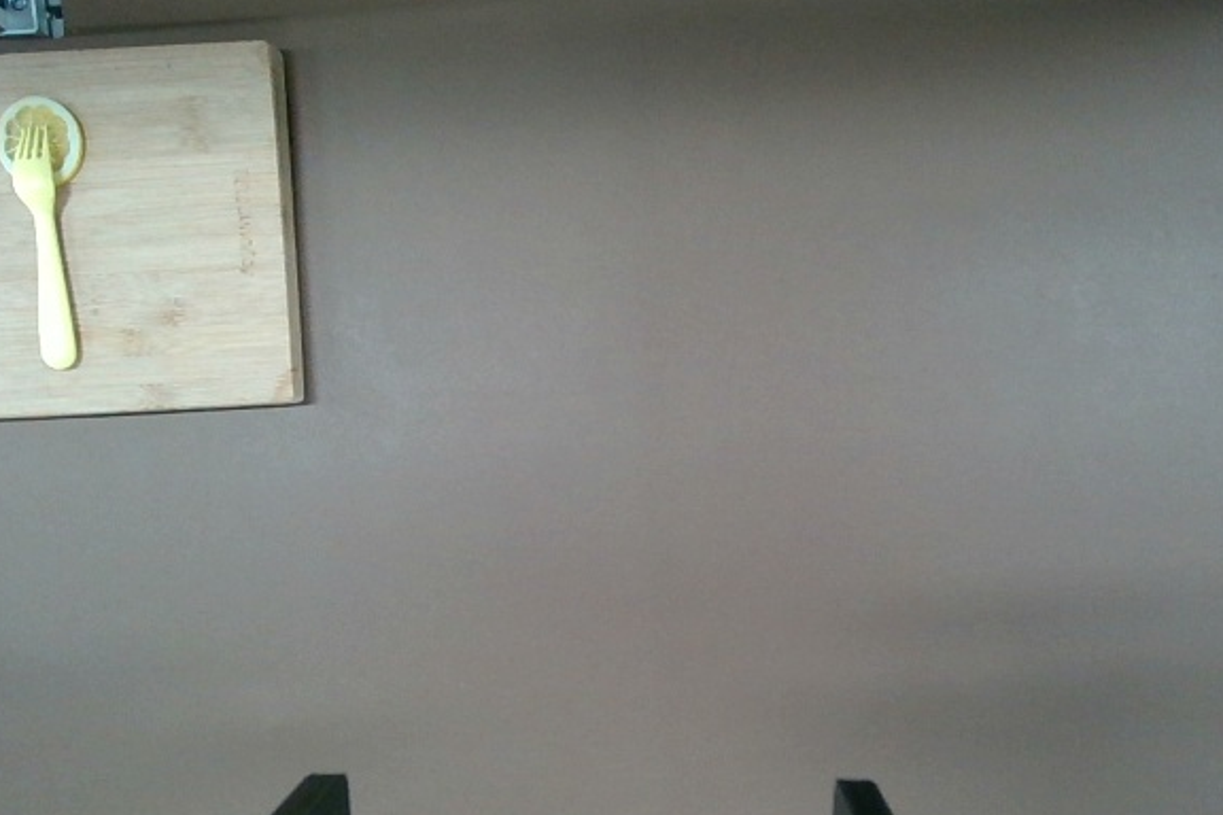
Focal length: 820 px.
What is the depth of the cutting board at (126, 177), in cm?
55.1
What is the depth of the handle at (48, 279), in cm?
55.0
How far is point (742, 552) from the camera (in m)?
0.561
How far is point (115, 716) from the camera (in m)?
0.587
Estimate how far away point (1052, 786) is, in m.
0.561
